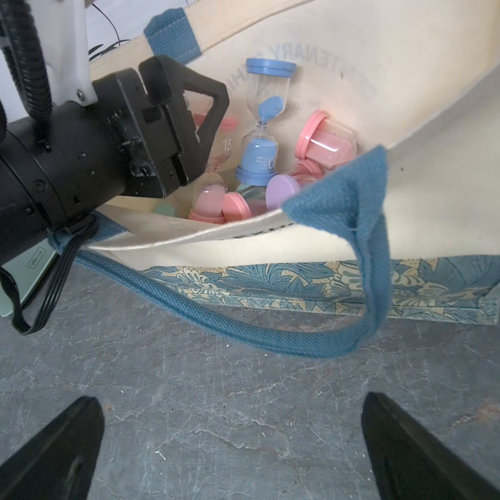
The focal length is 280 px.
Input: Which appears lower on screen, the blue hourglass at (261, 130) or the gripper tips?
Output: the gripper tips
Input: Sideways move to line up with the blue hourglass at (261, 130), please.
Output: right: 27 mm
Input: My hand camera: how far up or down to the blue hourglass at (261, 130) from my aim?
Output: up: 62 mm
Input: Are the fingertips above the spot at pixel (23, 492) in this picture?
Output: yes
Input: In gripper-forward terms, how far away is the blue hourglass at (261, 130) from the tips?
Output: 236 mm
